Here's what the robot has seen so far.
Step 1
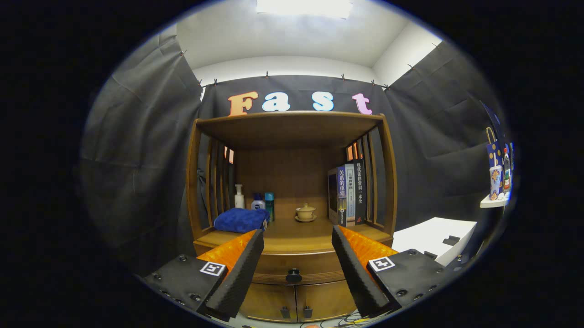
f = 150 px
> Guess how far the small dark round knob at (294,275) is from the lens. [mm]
It's 286 mm away.
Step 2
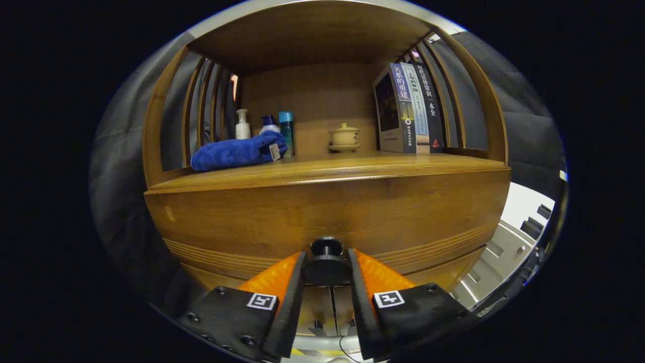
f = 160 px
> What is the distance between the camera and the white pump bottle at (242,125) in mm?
433 mm.
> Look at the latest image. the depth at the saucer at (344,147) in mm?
410 mm.
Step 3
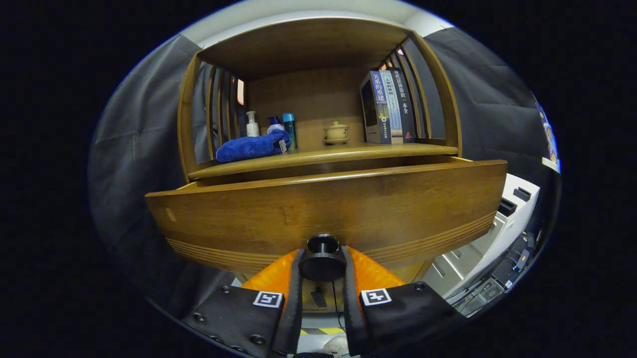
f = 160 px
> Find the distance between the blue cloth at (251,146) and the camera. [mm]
Approximately 357 mm.
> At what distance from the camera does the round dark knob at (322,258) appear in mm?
The camera is 112 mm from the round dark knob at (322,258).
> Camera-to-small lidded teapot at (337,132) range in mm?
I'd say 501 mm.
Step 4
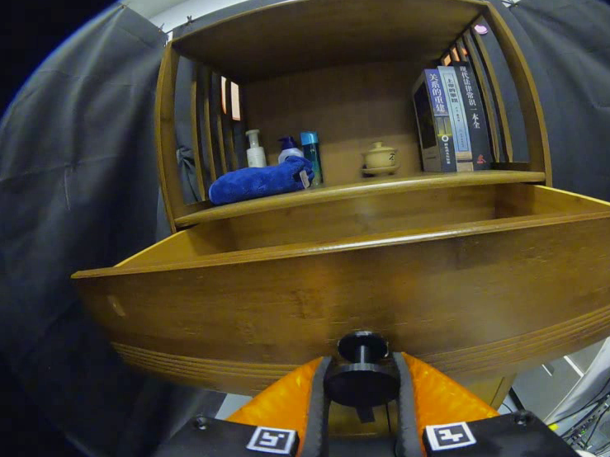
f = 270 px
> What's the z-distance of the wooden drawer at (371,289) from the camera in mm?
140 mm or so.
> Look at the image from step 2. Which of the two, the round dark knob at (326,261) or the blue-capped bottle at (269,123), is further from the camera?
The blue-capped bottle, by depth.
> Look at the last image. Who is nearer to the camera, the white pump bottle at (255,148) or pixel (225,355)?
It looks like pixel (225,355) is nearer.
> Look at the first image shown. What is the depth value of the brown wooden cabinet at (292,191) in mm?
Looks like 721 mm.
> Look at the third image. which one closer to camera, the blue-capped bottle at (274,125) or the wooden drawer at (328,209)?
The wooden drawer.
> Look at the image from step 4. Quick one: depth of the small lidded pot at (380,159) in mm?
579 mm.
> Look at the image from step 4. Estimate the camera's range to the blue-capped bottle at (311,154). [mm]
648 mm or so.
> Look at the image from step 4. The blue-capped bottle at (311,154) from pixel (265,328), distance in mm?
Best guess: 564 mm.
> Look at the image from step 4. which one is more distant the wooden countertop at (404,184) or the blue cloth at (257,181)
The blue cloth, it's more distant.
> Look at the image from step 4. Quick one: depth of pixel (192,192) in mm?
It's 1247 mm away.
